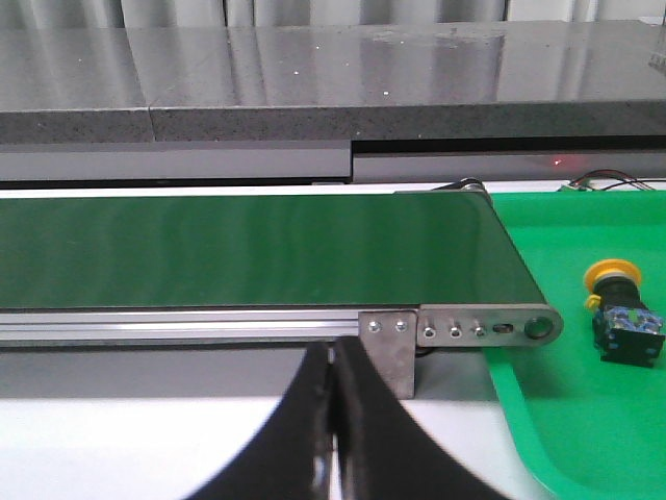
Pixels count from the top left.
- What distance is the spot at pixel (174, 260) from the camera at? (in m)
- Approximately 0.340 m.
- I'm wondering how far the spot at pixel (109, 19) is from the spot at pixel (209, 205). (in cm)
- 92.1 cm
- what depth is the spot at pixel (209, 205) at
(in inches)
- Approximately 16.1 in.
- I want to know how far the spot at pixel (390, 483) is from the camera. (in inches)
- That's 2.5 in.
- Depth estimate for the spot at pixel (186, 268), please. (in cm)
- Maybe 33.2 cm.
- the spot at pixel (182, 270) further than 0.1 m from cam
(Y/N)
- Y
